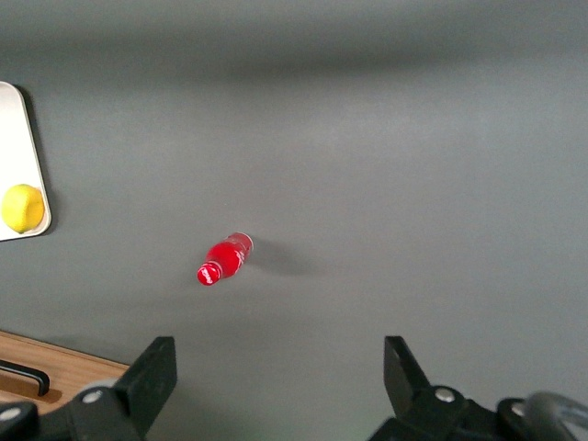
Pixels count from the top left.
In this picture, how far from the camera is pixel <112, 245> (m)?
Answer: Maybe 0.655 m.
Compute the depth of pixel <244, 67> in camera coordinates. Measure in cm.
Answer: Pixel <244, 67> sits about 59.9 cm away.
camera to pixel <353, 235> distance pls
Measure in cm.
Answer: About 63.7 cm.
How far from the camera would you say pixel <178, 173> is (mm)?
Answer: Maybe 630 mm.
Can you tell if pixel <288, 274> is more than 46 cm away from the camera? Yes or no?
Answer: Yes.
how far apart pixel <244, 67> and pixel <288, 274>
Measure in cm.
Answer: approx 35.7 cm
